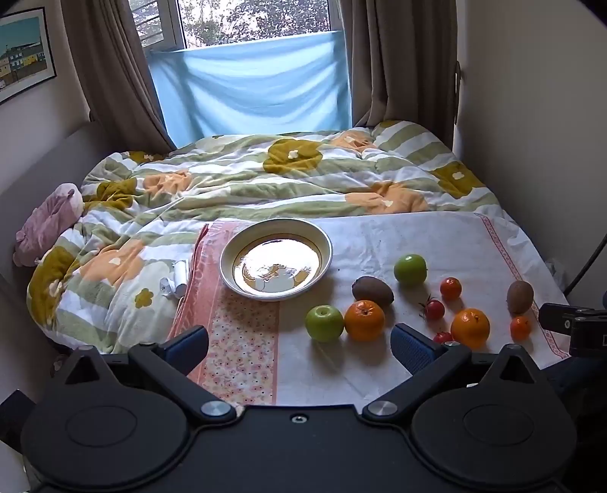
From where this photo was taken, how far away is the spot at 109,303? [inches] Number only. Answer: 28.5
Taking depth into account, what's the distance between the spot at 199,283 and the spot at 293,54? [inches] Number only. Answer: 57.3
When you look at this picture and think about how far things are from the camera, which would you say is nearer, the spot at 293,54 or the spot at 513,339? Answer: spot at 513,339
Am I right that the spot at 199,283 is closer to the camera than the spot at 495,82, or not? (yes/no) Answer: yes
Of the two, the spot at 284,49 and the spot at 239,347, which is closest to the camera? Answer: spot at 239,347
